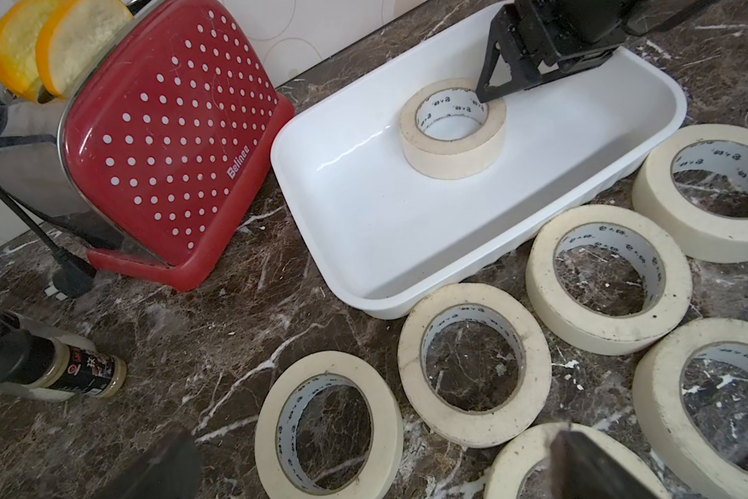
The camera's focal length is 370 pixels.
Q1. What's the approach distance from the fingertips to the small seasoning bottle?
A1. Approx. 16.7cm

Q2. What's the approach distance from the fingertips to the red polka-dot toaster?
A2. Approx. 29.5cm

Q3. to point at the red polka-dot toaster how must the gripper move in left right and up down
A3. 18.7cm to the left, then 2.5cm up

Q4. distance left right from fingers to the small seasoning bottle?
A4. 28.2cm to the left

